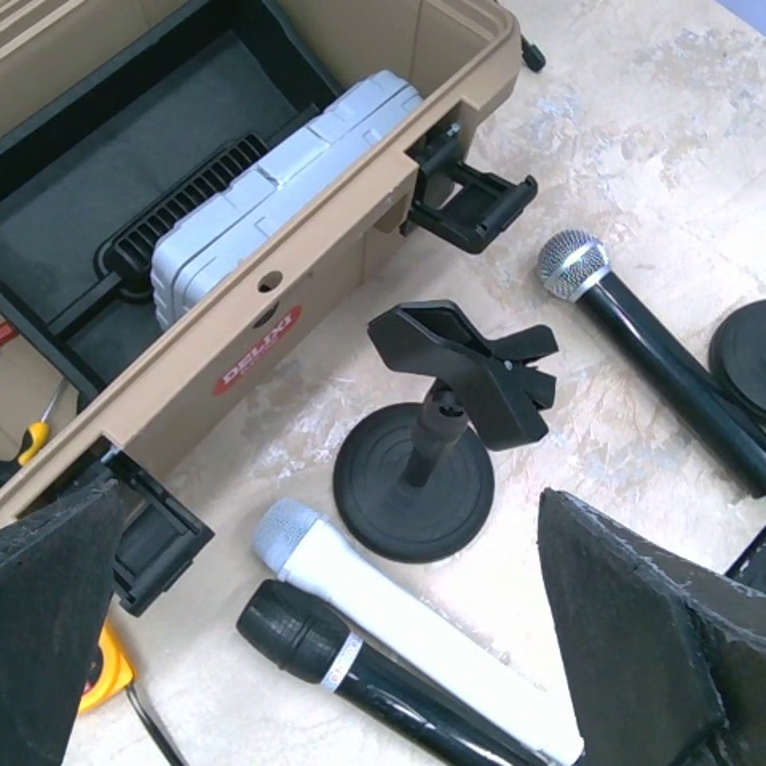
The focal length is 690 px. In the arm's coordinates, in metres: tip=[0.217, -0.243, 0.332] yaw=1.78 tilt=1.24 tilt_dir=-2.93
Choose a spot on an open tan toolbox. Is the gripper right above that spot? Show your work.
Open tan toolbox: pixel (161, 342)
Spot straight below the gripper: (344, 613)
Error right in the picture ~ -0.085 m
Error up in the picture ~ 0.106 m
Picture right, in the arm's axes = (cos(yaw), sin(yaw)) = (cos(1.78), sin(1.78)) = (-0.208, 0.978)
Picture up, in the arm's axes = (-sin(yaw), cos(yaw)) = (-0.978, -0.208)
Move = error right * picture right + error up * picture up = -0.085 * (-0.208, 0.978) + 0.106 * (-0.978, -0.208) = (-0.086, -0.105) m
Goal = tip + move = (0.217, -0.243) + (-0.086, -0.105) = (0.131, -0.348) m
Distance to move = sqrt((-0.086)**2 + (-0.105)**2) = 0.136 m
Lined up (within 0.02 m)? 0.136 >= 0.02, so no
